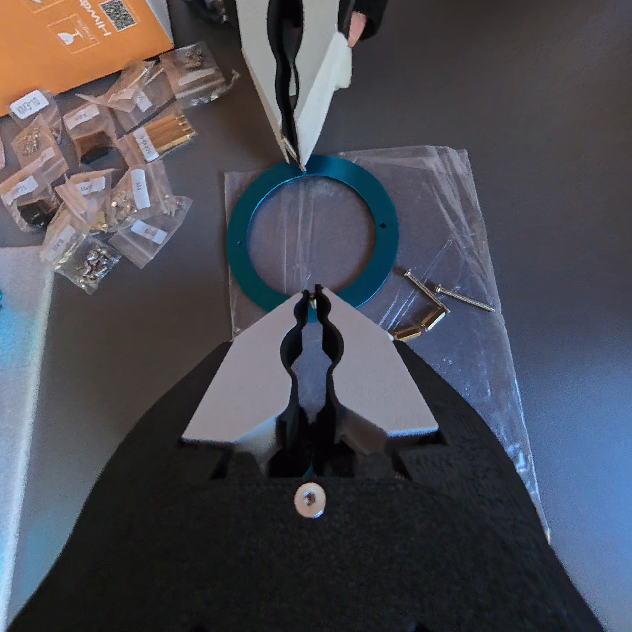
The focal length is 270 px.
1. Tell me how far into the scene the surface at (x=402, y=609) sits, measured from the camera. Reply in plain English.
Looks like 4 centimeters.
2. The surface at (x=141, y=373) is further than the surface at (x=226, y=576) by how much? Reply in plain English.
The gap is 15 centimeters.
3. The surface at (x=226, y=576) is how far from the surface at (x=281, y=175)? Reply in plain English.
Roughly 21 centimeters in a straight line.
4. Which is closer: the surface at (x=217, y=256), the surface at (x=548, y=397)? Reply in plain English.
The surface at (x=548, y=397) is nearer the lens.
